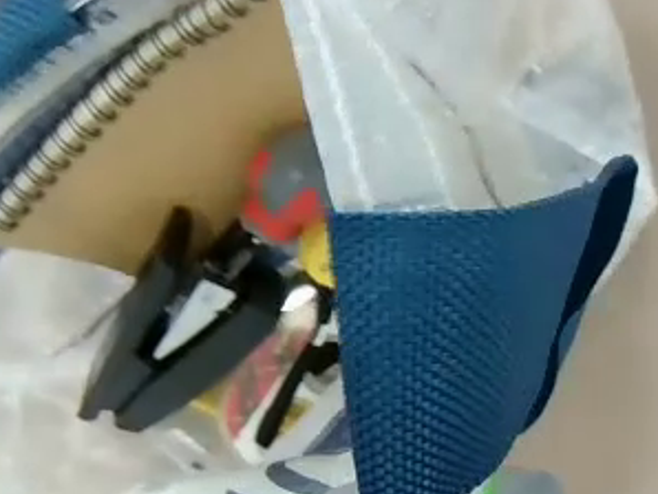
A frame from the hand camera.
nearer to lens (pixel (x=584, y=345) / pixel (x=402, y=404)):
pixel (x=402, y=404)
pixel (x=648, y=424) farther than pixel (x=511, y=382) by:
25.7 centimetres
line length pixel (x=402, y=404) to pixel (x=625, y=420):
30.3 centimetres
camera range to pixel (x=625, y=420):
35.3 centimetres
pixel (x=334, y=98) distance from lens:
9.3 centimetres
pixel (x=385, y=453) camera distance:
9.0 centimetres
